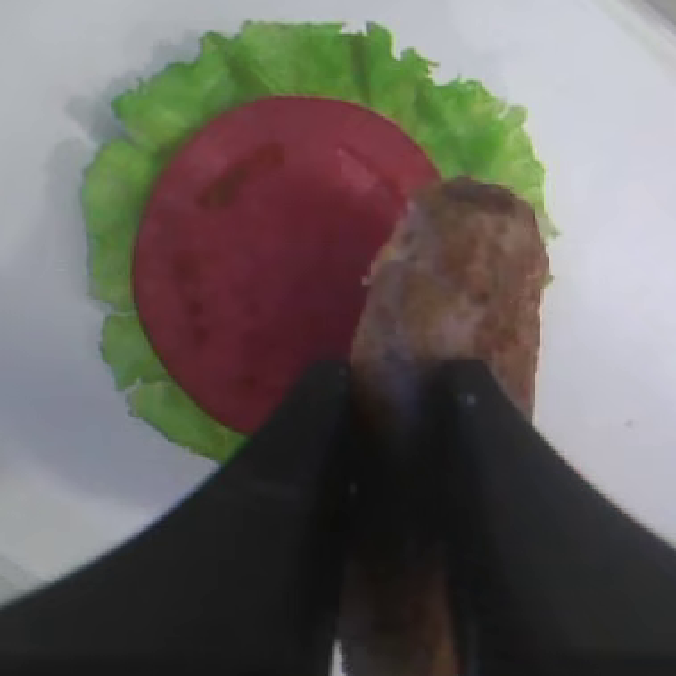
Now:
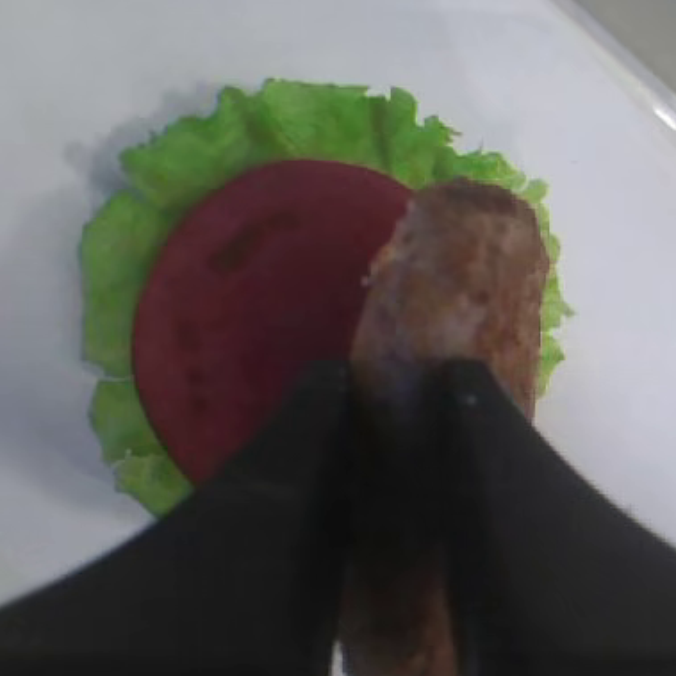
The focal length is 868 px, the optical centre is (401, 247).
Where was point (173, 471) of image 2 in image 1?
[182, 397]
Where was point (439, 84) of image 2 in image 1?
[422, 20]
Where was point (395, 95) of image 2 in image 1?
[371, 31]
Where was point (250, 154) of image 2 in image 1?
[234, 94]
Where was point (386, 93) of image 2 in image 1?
[362, 29]
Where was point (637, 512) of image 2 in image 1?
[640, 429]
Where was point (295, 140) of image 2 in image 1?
[276, 79]
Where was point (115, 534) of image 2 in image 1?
[135, 462]
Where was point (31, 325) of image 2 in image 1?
[45, 270]
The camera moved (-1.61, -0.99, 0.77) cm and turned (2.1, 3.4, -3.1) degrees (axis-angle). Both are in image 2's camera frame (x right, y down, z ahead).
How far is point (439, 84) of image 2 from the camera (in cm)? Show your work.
In image 1: (422, 20)
Lens distortion: small
Without the rotation = (422, 20) rotated by (-2.1, -3.4, 3.1) degrees = (382, 54)
Disparity in x = 382 - 439 = -57 px
Pixels from centre = 382 - 401 = -19 px
Depth = (focal length * move right - pixels from centre * move ahead) / disparity = (868 * (-1.61) - (-19) * 0.77) / (-57) = (-1397.48 - (-14.63)) / (-57) = -1382.85 / (-57) = 24.3 cm
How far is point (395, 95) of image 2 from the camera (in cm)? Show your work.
In image 1: (371, 31)
Lens distortion: small
Without the rotation = (371, 31) rotated by (-2.1, -3.4, 3.1) degrees = (331, 61)
Disparity in x = 331 - 395 = -64 px
Pixels from centre = 331 - 401 = -70 px
Depth = (focal length * move right - pixels from centre * move ahead) / disparity = (868 * (-1.61) - (-70) * 0.77) / (-64) = (-1397.48 - (-53.9)) / (-64) = -1343.58 / (-64) = 21.0 cm
